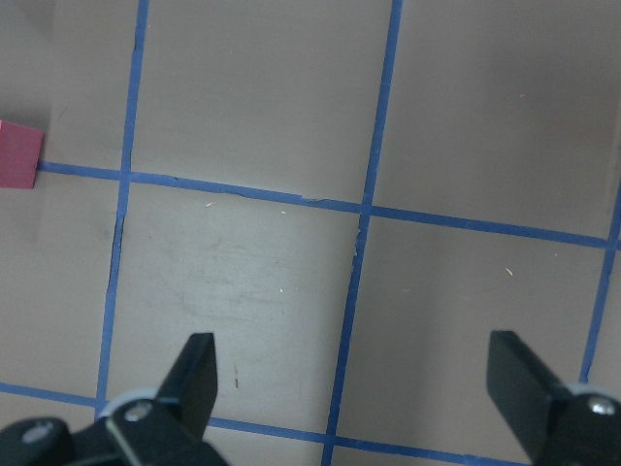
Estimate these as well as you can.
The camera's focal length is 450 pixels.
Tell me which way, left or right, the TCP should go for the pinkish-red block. left
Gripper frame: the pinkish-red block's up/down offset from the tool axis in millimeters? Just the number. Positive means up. 67
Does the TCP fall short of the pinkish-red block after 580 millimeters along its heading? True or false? False.
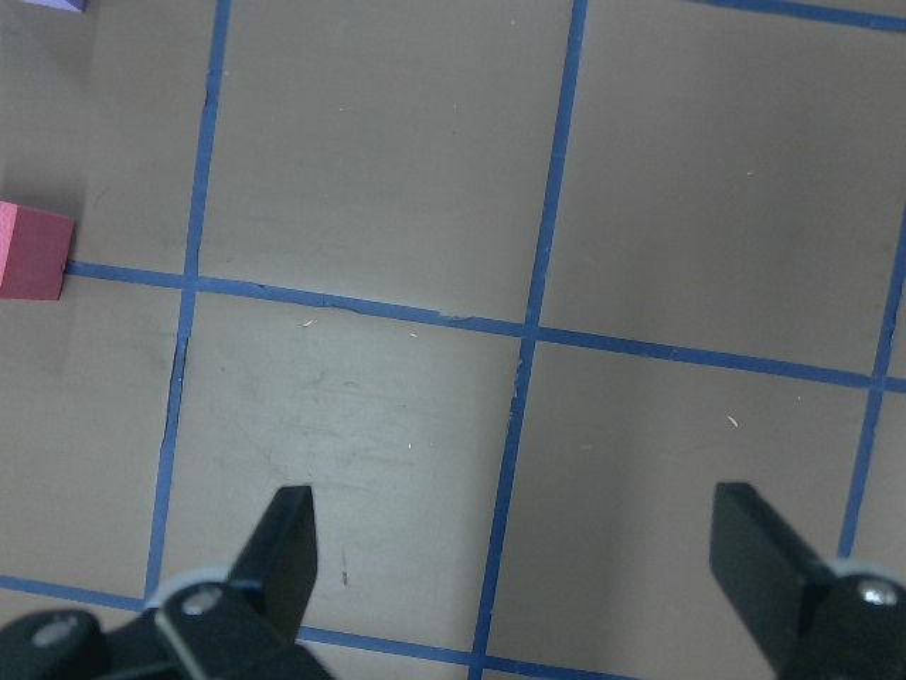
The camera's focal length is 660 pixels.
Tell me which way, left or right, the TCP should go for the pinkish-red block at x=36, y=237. left
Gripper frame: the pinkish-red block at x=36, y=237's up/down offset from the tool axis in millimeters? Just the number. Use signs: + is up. 47
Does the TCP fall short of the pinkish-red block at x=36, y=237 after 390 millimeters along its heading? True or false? False.
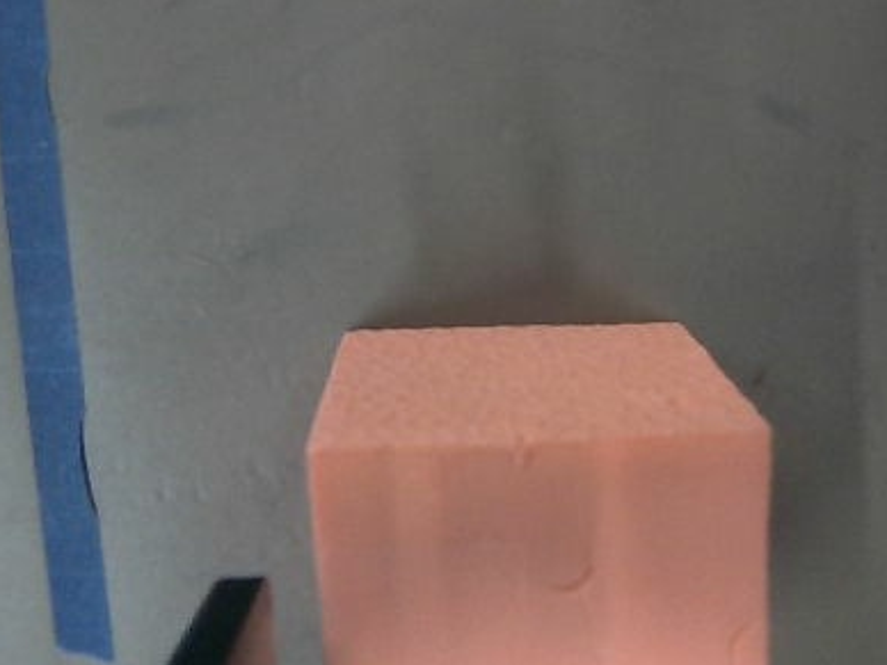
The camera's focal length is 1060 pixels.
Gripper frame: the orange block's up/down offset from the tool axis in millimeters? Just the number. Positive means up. 26
